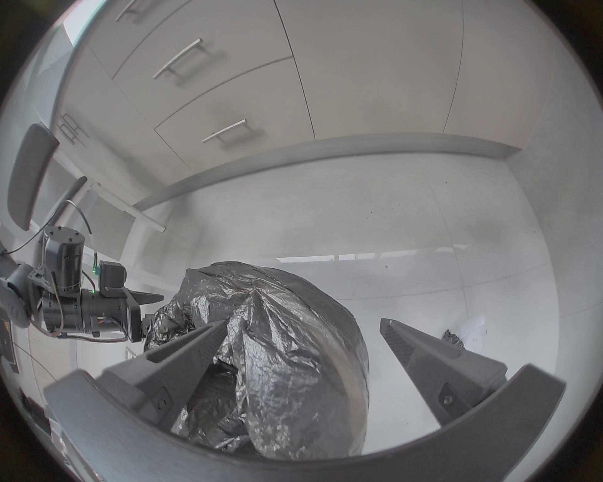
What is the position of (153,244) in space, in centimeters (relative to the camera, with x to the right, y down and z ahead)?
(-70.6, 1.6, 61.1)

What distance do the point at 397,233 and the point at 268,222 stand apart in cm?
35.0

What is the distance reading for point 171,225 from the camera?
0.62 m

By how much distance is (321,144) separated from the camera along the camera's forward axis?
1.542 ft

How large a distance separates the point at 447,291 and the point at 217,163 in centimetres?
75.0

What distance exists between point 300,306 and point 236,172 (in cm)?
63.5

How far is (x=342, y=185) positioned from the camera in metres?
0.46

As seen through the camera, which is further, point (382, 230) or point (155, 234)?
point (155, 234)

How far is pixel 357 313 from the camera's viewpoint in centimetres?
31.8

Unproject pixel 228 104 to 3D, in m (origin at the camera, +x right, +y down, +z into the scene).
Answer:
(-0.182, -0.340, 0.310)

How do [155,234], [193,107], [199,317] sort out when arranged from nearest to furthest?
[199,317] → [193,107] → [155,234]

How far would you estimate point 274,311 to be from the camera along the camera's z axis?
0.11 metres

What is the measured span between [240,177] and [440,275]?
2.371 feet

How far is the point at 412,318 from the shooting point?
11.05 inches

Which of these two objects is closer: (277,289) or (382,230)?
(277,289)

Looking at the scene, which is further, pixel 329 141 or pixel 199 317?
pixel 329 141

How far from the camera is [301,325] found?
0.11m

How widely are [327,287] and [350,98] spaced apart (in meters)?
0.45

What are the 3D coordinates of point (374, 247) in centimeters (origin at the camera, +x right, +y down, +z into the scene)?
(17.4, 1.3, 36.5)

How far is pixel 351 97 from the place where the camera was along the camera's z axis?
29.3cm

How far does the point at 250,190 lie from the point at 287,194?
153mm

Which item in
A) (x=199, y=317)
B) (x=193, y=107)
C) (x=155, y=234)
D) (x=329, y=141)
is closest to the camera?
(x=199, y=317)

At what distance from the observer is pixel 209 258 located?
1.569ft
